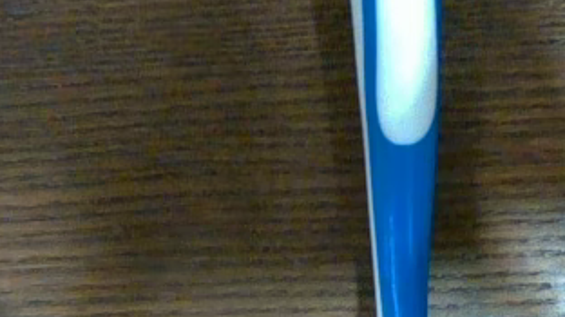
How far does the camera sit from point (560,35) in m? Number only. 0.075
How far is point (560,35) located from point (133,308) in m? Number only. 0.074
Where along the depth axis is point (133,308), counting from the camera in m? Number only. 0.093
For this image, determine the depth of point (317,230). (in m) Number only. 0.086
